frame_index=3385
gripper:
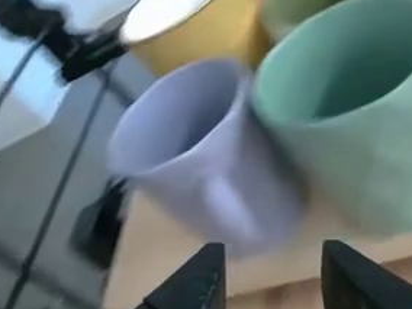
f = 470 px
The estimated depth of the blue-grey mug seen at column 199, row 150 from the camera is 22.3 centimeters.
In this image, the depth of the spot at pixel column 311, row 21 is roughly 24.2 centimeters.
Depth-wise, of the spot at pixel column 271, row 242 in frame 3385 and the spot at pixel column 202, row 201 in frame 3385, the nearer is the spot at pixel column 202, row 201 in frame 3385.
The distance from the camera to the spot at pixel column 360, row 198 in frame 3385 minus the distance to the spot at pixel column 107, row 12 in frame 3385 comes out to -322.5 centimeters.
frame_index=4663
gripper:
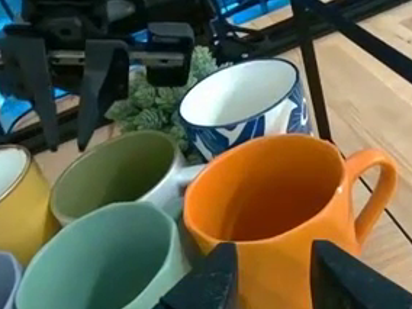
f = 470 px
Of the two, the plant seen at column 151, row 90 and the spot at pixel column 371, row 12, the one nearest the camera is the plant seen at column 151, row 90.
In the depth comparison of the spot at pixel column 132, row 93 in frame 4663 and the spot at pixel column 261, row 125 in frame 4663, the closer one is the spot at pixel column 261, row 125 in frame 4663.
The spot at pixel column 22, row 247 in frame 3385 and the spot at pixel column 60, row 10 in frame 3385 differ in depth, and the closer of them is the spot at pixel column 60, row 10 in frame 3385.
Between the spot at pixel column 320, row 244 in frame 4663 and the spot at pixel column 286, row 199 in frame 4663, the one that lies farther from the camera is the spot at pixel column 286, row 199 in frame 4663.
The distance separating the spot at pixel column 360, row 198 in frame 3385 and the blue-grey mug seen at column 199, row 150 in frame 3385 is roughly 8.0 centimeters.
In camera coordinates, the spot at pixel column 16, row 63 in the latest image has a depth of 33.1 centimeters.
